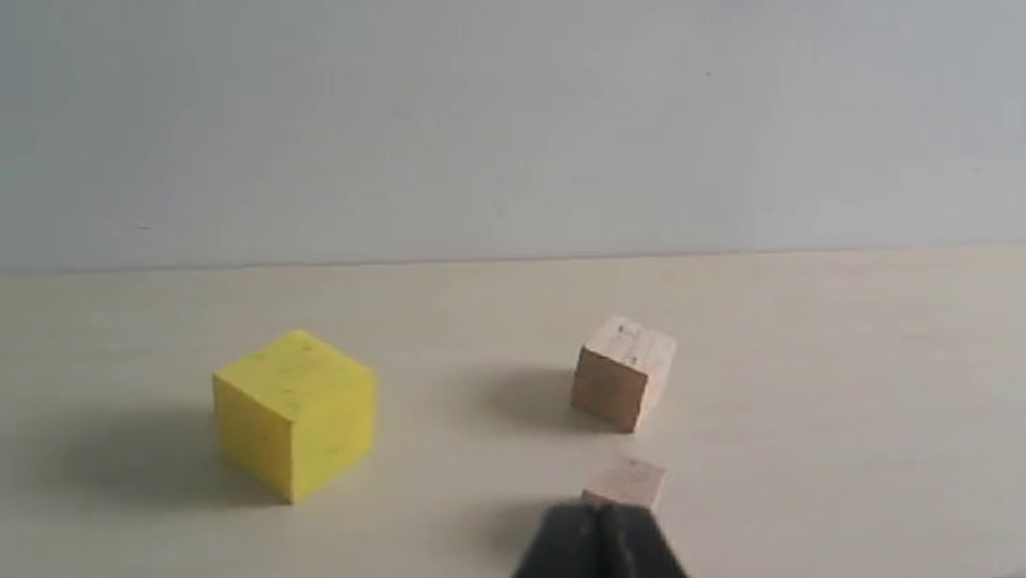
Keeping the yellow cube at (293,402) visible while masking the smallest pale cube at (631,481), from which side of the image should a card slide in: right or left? right
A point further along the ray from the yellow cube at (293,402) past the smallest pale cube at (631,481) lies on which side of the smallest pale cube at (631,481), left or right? right
